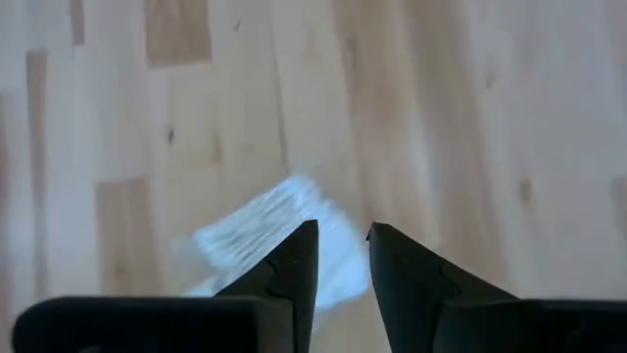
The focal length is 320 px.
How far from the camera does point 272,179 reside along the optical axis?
0.207 m

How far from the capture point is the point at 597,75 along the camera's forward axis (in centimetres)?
20.5

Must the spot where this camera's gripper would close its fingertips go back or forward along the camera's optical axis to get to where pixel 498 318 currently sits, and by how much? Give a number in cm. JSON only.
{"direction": "back", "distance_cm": 6.6}

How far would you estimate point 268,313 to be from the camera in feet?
0.132

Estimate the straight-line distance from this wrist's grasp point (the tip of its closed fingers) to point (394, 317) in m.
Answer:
0.034

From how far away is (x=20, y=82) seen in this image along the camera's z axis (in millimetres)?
222

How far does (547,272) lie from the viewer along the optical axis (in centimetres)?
19.4

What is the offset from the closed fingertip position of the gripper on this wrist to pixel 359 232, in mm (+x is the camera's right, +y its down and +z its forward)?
(18, 16, 92)

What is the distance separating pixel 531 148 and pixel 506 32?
7.9 cm

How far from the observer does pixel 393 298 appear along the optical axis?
0.267 feet

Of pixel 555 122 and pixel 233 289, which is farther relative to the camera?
pixel 555 122

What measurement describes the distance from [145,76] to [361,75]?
0.148 m

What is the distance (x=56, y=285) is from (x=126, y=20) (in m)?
0.187

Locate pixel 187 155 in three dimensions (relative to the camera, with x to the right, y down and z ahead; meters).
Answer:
(-0.084, -0.015, 0.212)

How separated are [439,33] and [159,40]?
7.59 inches

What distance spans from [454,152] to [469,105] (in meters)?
0.033

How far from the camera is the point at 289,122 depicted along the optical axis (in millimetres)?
211

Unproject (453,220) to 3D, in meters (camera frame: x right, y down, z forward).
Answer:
(0.087, 0.027, 0.200)

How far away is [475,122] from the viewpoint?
20.6 centimetres

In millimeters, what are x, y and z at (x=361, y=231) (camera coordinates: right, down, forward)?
(30, 34, 201)

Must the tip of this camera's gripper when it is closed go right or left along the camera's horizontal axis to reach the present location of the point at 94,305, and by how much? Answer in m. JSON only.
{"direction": "left", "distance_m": 0.035}

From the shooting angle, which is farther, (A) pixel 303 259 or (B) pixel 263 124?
(B) pixel 263 124

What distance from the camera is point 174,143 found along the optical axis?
213 mm

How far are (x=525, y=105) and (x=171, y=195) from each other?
0.239 m

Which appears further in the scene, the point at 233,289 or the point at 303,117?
the point at 303,117
